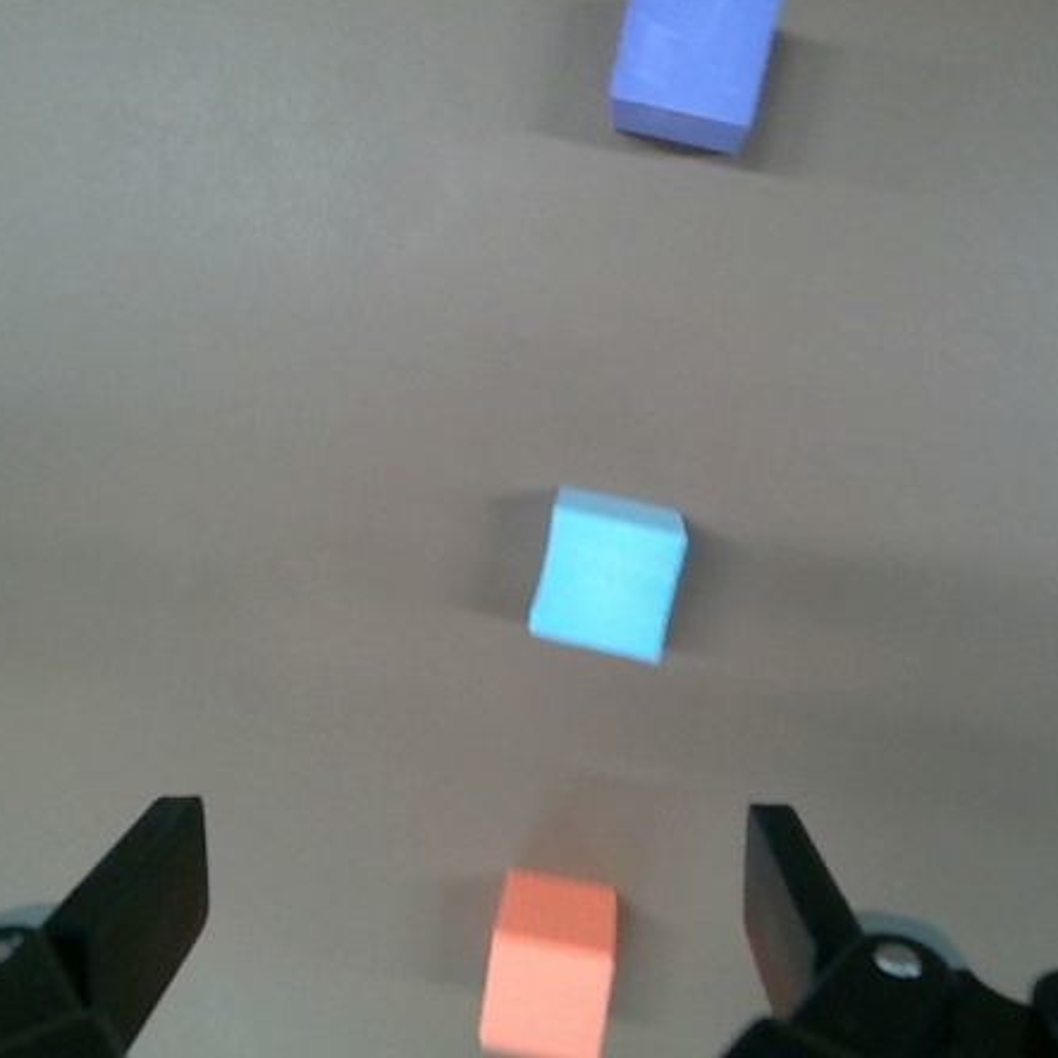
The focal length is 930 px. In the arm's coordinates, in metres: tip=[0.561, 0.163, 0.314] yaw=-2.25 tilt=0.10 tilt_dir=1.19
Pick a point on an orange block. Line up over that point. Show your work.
Orange block: pixel (552, 989)
Where the gripper would land: (570, 537)
Gap right in the picture ≈ -0.011 m
Gap up in the picture ≈ -0.231 m
Picture right, in the arm's axes = (cos(yaw), sin(yaw)) = (cos(-2.25), sin(-2.25)) = (-0.628, -0.778)
Picture up, in the arm's axes = (-sin(yaw), cos(yaw)) = (0.778, -0.628)
Move = gap right × picture right + gap up × picture up = -0.011 × (-0.628, -0.778) + (-0.231) × (0.778, -0.628) = (-0.173, 0.154) m
Target = tip + move = (0.561, 0.163) + (-0.173, 0.154) = (0.388, 0.317) m
Length of the move = √((-0.173)² + 0.154²) = 0.232 m
Lined up before the move (within 0.02 m)? 0.232 ≥ 0.02, so no
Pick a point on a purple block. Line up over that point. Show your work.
Purple block: pixel (696, 48)
Where the gripper would land: (570, 537)
Gap right in the picture ≈ 0.053 m
Gap up in the picture ≈ 0.206 m
Picture right, in the arm's axes = (cos(yaw), sin(yaw)) = (cos(-2.25), sin(-2.25)) = (-0.628, -0.778)
Picture up, in the arm's axes = (-sin(yaw), cos(yaw)) = (0.778, -0.628)
Move = gap right × picture right + gap up × picture up = 0.053 × (-0.628, -0.778) + 0.206 × (0.778, -0.628) = (0.127, -0.171) m
Target = tip + move = (0.561, 0.163) + (0.127, -0.171) = (0.688, -0.008) m
Length of the move = √(0.127² + (-0.171)²) = 0.213 m
Lined up before the move (within 0.02 m)? 0.213 ≥ 0.02, so no
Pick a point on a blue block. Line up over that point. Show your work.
Blue block: pixel (607, 579)
Where the gripper would land: (570, 537)
Gap right in the picture ≈ 0.016 m
Gap up in the picture ≈ -0.019 m
Picture right, in the arm's axes = (cos(yaw), sin(yaw)) = (cos(-2.25), sin(-2.25)) = (-0.628, -0.778)
Picture up, in the arm's axes = (-sin(yaw), cos(yaw)) = (0.778, -0.628)
Move = gap right × picture right + gap up × picture up = 0.016 × (-0.628, -0.778) + (-0.019) × (0.778, -0.628) = (-0.025, -0.001) m
Target = tip + move = (0.561, 0.163) + (-0.025, -0.001) = (0.536, 0.162) m
Length of the move = √((-0.025)² + (-0.001)²) = 0.025 m
Lined up before the move (within 0.02 m)? 0.025 ≥ 0.02, so no
